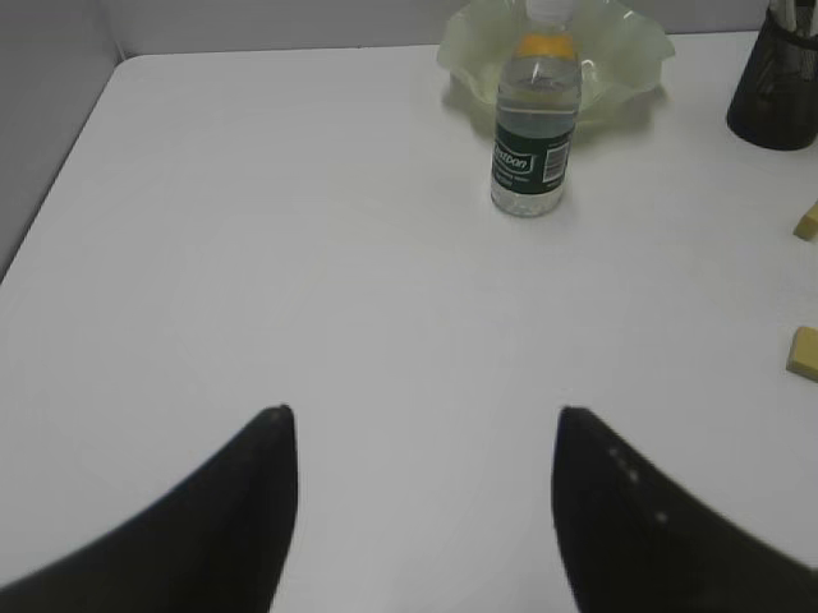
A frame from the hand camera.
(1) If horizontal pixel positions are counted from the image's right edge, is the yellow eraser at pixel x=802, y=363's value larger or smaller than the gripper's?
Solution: smaller
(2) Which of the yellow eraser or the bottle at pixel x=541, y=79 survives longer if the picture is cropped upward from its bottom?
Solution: the bottle
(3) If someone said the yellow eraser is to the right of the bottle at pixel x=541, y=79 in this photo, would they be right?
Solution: yes
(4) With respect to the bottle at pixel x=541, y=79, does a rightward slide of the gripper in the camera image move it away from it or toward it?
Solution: toward it
